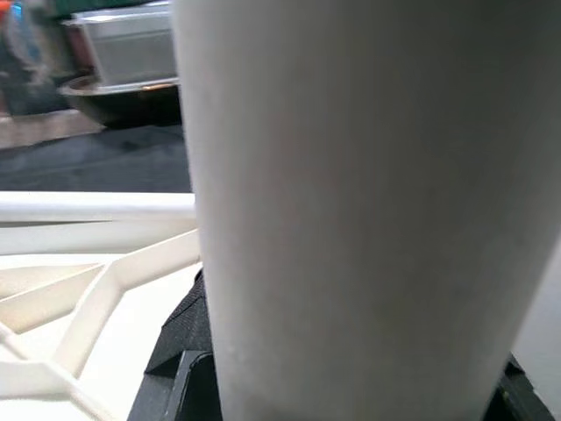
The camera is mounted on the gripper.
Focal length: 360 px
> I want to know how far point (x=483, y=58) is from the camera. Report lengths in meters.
0.037 m
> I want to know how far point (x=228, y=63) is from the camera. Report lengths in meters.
0.042 m
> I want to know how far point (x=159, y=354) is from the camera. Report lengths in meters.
0.065 m
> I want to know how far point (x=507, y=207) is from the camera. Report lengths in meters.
0.044 m
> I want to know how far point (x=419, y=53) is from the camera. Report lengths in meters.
0.037 m
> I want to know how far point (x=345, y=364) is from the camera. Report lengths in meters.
0.054 m
